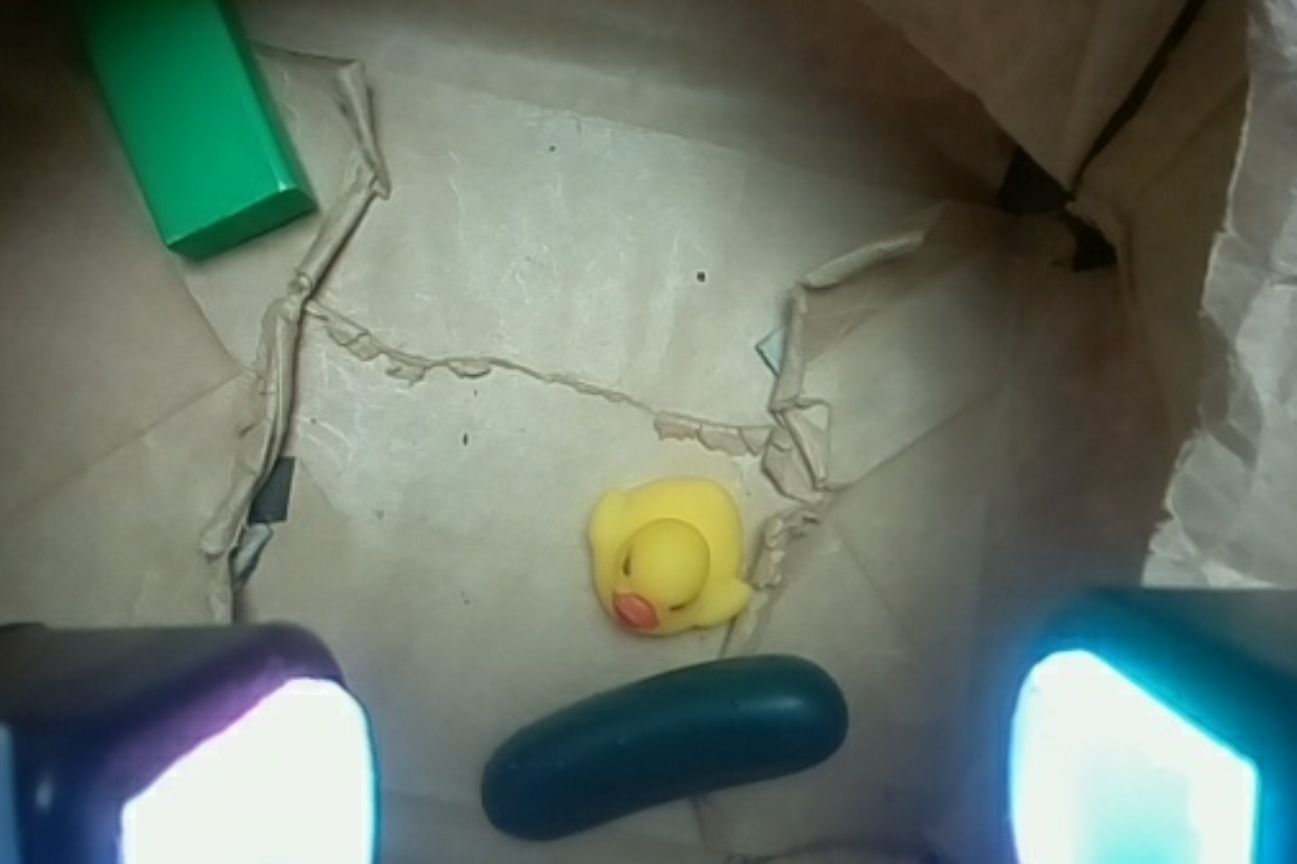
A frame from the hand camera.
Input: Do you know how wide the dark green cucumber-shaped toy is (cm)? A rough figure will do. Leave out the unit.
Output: 2
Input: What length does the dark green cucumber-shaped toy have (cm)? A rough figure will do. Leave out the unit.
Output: 7
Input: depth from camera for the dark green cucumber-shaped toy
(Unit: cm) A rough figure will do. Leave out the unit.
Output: 16
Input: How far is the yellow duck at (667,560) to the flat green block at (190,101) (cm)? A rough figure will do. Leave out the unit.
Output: 13
